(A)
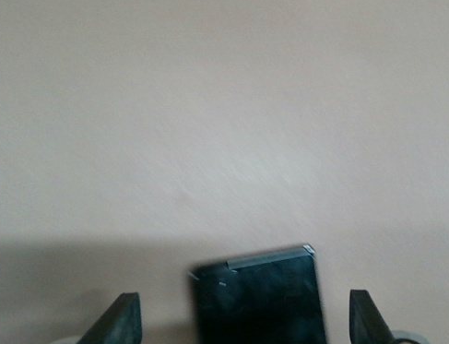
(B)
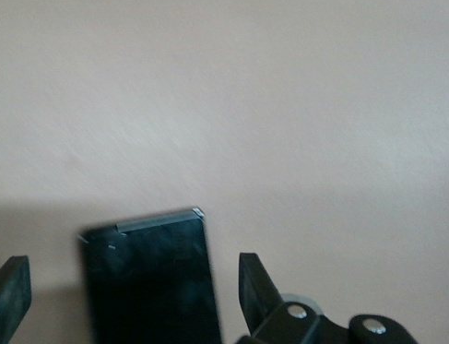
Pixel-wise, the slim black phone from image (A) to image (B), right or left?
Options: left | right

left

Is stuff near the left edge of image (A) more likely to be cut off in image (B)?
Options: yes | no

yes

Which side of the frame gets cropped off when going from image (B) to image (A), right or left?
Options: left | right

right

